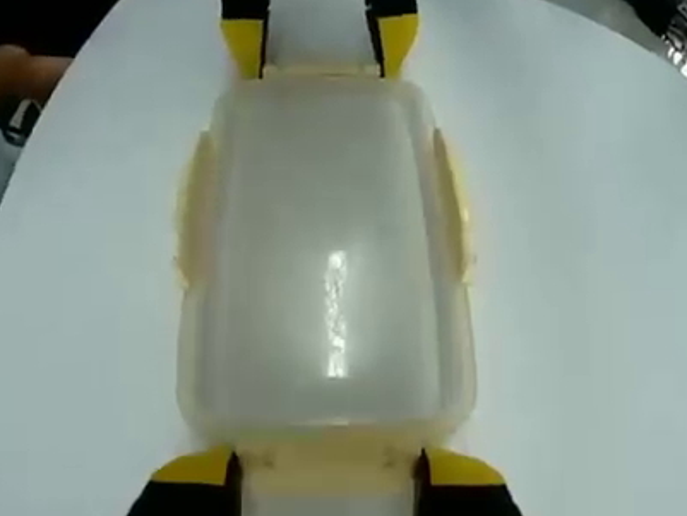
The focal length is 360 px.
Euclidean the surface at column 197, row 407–the surface at column 454, row 177 = 15 cm.
farthest of the surface at column 540, row 74 and the surface at column 197, row 407 = The surface at column 540, row 74.
camera range to the surface at column 172, row 30 = 21 cm.
estimated depth of the surface at column 454, row 177 = 16 cm.
